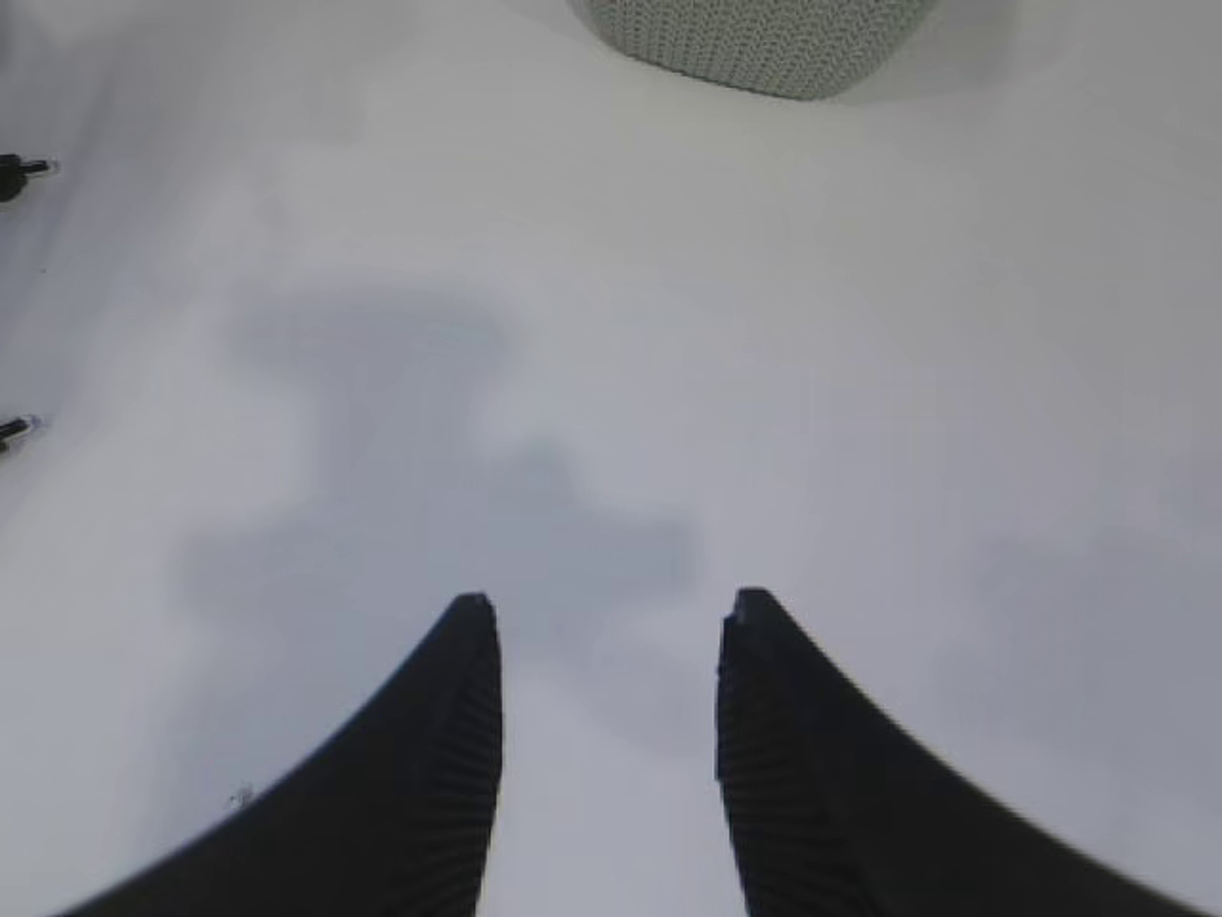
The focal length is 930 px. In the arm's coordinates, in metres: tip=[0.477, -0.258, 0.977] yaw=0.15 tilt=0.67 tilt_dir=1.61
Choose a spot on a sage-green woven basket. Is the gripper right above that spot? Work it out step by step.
Sage-green woven basket: at (795, 48)
Spot straight below the gripper: (541, 637)
Offset right in the image ~ 0.092 m
Offset up in the image ~ 0.214 m
Image right, in the arm's axes = (cos(yaw), sin(yaw)) = (cos(0.15), sin(0.15)) = (0.989, 0.149)
Image up, in the arm's axes = (-sin(yaw), cos(yaw)) = (-0.149, 0.989)
Move = offset right * image right + offset up * image up = 0.092 * (0.989, 0.149) + 0.214 * (-0.149, 0.989) = (0.059, 0.225) m
Goal = tip + move = (0.477, -0.258) + (0.059, 0.225) = (0.536, -0.033) m
Length of the move = sqrt(0.059**2 + 0.225**2) = 0.233 m
Lined up (within 0.02 m)? 0.233 >= 0.02, so no
